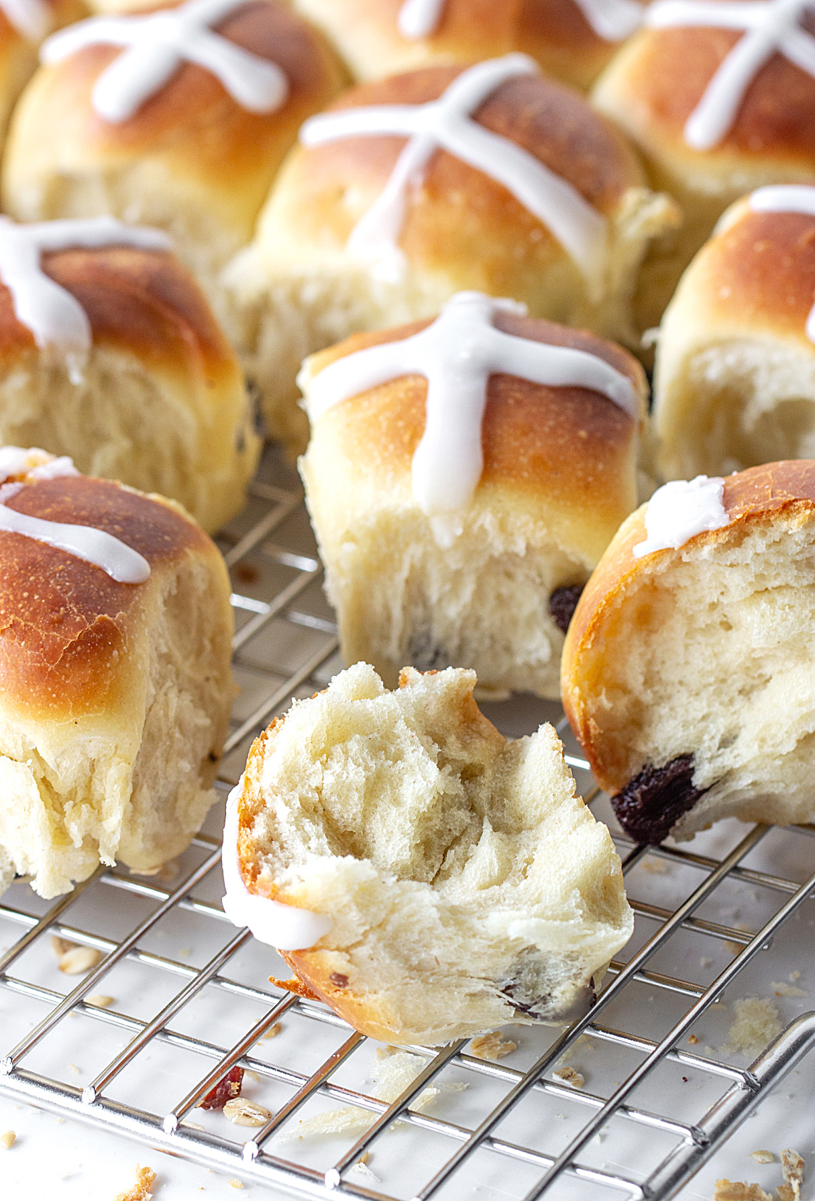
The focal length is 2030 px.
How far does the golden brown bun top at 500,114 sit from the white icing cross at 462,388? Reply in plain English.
Between the white icing cross at 462,388 and the golden brown bun top at 500,114, the distance is 7.9 centimeters.
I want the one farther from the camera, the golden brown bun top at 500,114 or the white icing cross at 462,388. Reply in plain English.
Comparing how far the golden brown bun top at 500,114 and the white icing cross at 462,388 are from the camera, the farther is the golden brown bun top.
